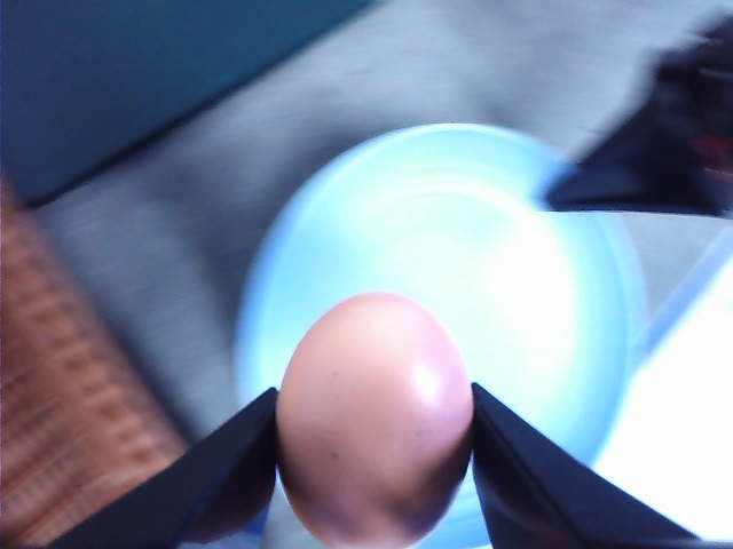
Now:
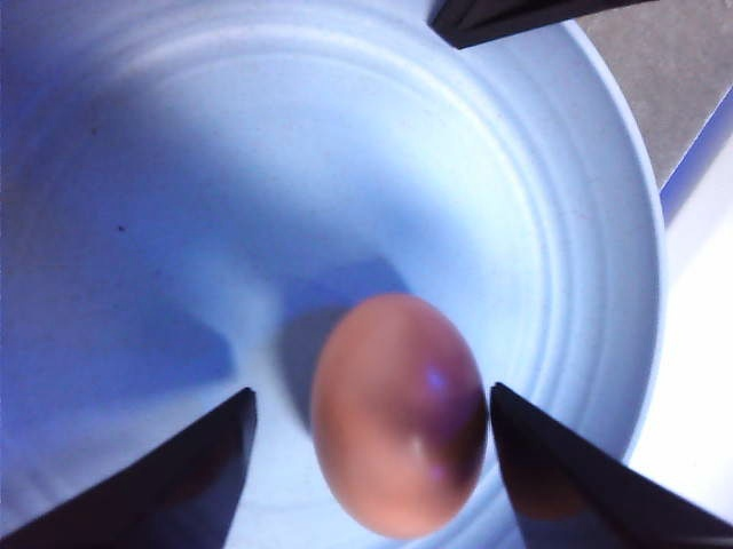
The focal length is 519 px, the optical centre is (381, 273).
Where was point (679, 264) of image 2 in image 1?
[656, 379]
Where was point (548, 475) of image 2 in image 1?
on the gripper
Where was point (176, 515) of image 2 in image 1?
on the gripper
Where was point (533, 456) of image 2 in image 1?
on the gripper
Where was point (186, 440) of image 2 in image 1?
on the gripper
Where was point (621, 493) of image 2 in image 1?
on the gripper
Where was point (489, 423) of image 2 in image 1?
on the gripper
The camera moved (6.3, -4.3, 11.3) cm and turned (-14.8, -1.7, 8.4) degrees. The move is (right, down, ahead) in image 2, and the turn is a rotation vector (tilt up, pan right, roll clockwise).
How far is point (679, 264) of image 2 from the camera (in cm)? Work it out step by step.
Match in image 1: (656, 379)
Lens distortion: small
Without the rotation = (656, 379) rotated by (14.8, 1.7, -8.4) degrees = (676, 202)
Parallax in y = 202 - 264 = -62 px
Pixels from centre = 202 - 273 = -71 px
Depth = (focal length * move down - pixels from centre * move ahead) / parallax = (519 * (-4.3) - (-71) * 11.3) / (-62) = (-2231.7 - (-802.3)) / (-62) = -1429.4 / (-62) = 23.1 cm
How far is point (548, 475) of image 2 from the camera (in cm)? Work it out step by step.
Match in image 1: it moves with the camera, so can't triangulate
Estimated depth ≈ 9.2 cm
